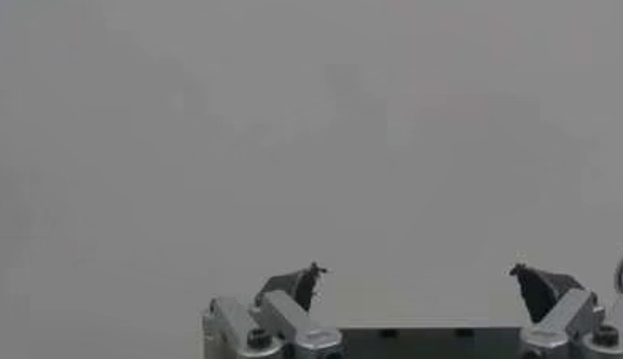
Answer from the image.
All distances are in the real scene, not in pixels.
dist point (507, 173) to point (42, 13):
61.9 cm
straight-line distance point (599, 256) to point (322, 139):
36.0 cm
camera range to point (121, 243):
70.8 cm
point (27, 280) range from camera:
73.7 cm
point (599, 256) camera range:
58.1 cm
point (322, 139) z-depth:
64.4 cm
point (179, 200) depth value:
68.9 cm
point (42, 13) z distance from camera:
71.3 cm
